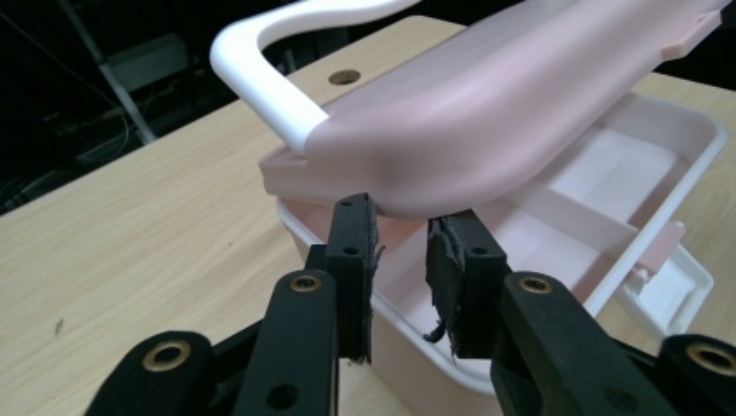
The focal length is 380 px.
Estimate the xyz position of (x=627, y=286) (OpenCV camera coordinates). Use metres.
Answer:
(0.114, 0.035, 0.164)

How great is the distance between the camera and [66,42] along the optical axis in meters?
1.43

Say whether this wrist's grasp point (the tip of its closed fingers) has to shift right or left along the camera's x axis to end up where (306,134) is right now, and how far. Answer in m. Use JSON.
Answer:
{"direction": "left", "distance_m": 0.031}

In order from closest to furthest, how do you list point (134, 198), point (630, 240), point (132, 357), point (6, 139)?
point (132, 357) → point (630, 240) → point (134, 198) → point (6, 139)

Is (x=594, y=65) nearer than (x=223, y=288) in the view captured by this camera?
Yes

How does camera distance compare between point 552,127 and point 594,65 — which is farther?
point 594,65

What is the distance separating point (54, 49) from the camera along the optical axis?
1.43 metres

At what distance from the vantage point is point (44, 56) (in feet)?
4.88

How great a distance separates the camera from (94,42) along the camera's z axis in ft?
4.40

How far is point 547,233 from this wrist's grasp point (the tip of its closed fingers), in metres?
0.13

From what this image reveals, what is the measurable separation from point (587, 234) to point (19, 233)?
542 millimetres

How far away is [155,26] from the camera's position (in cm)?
154.4

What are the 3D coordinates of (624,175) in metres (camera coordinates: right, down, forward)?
(0.156, -0.020, 0.228)

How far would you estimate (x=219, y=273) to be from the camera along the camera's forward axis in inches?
13.43

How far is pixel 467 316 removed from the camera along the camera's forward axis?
7.5cm

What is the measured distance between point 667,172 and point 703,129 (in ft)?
0.10

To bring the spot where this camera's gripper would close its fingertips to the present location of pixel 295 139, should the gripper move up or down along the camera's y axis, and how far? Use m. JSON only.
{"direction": "up", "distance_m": 0.032}

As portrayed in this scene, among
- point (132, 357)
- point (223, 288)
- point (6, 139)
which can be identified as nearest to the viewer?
point (132, 357)

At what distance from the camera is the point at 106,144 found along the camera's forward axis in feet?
5.57

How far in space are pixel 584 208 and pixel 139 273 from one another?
36.7cm

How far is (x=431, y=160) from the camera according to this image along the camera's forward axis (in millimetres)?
91

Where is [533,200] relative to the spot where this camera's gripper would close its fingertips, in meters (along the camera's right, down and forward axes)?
(0.082, -0.012, 0.094)

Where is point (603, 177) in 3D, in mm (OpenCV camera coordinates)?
(144, -19, 230)

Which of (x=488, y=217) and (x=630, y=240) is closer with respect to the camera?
(x=630, y=240)

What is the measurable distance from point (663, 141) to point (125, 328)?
1.380 ft

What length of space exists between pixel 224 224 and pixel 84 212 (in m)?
0.18

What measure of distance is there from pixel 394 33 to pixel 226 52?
1.883ft
